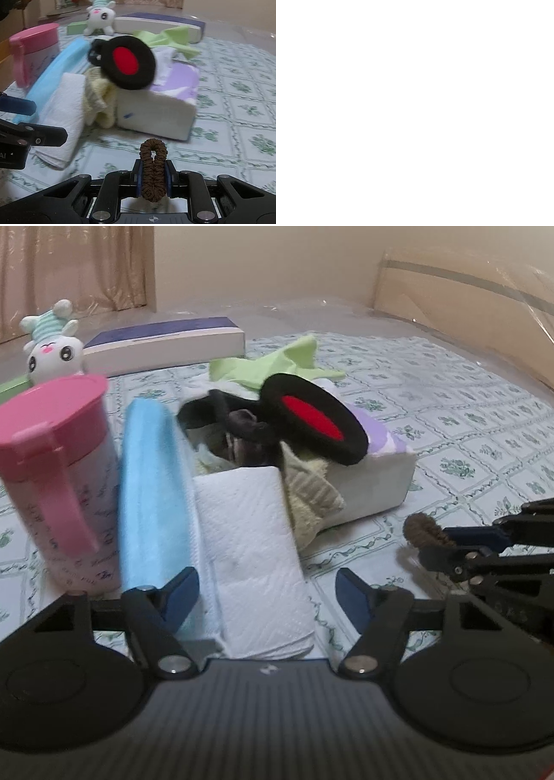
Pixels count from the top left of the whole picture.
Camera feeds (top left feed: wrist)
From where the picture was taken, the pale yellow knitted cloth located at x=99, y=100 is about 18.5 cm away.
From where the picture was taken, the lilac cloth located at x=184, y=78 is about 22.3 cm away.
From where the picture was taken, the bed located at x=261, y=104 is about 30.0 cm away.
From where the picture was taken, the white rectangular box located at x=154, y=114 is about 21.1 cm away.
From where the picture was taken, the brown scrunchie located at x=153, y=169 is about 13.2 cm away.
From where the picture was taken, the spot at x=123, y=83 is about 19.0 cm away.
